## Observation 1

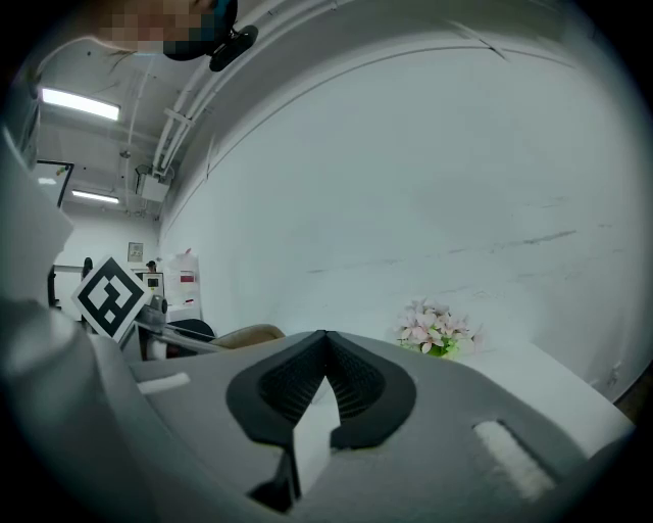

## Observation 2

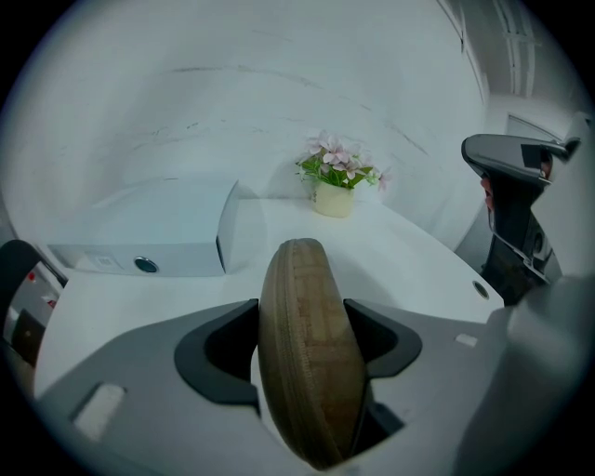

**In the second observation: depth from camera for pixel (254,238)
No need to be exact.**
227 mm.

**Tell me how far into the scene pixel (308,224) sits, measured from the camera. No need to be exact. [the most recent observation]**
296 mm.

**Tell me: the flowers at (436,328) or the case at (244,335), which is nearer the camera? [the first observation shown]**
The case.

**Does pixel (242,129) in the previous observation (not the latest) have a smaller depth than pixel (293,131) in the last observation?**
Nope.

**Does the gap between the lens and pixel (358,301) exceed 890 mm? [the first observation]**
Nope.

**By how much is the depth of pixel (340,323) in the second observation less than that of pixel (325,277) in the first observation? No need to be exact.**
480 mm.

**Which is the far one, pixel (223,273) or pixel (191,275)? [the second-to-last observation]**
Pixel (191,275).

